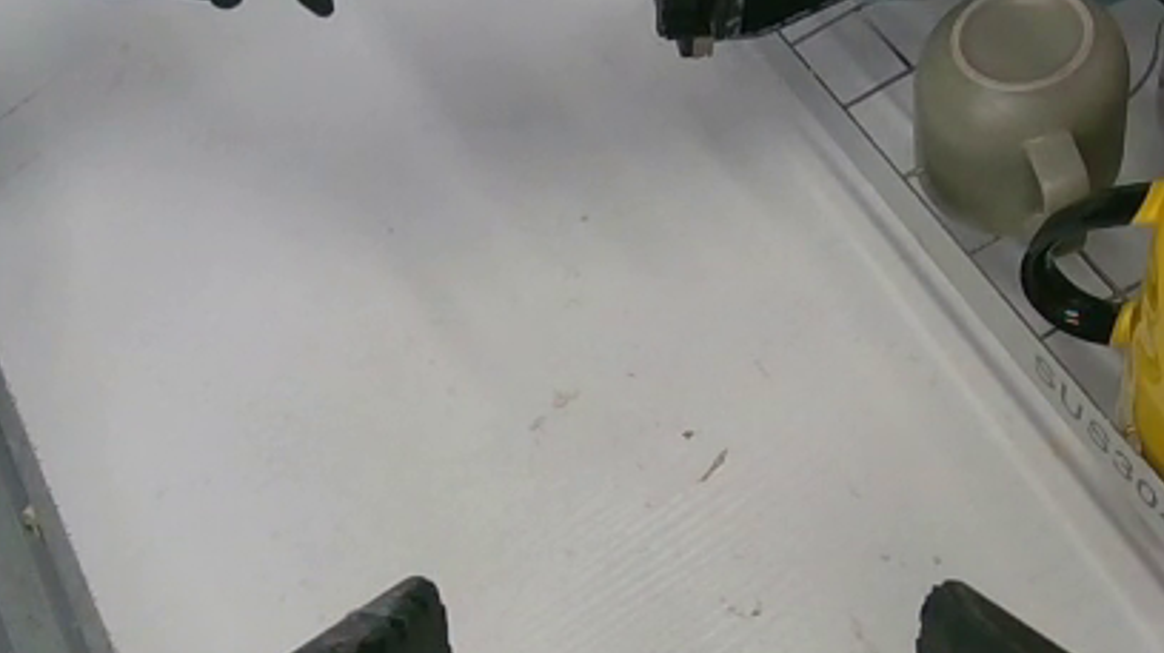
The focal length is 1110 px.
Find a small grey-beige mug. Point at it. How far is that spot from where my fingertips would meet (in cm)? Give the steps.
Where the fingertips would meet: pixel (684, 607), depth: about 14.9 cm
Small grey-beige mug: pixel (1022, 69), depth: about 31.8 cm
Ahead = object depth - fingertip depth = 31.8 - 14.9 = 16.9 cm
Right of the fingertips: about 9.6 cm
Down from the fingertips: about -13.4 cm
Straight-line distance = sqrt(ahead^2 + right^2 + down^2) = sqrt(16.9^2 + 9.6^2 + (-13.4)^2) = 23.6 cm
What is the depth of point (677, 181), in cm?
45.4
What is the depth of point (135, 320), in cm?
49.8
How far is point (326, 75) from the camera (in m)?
0.525
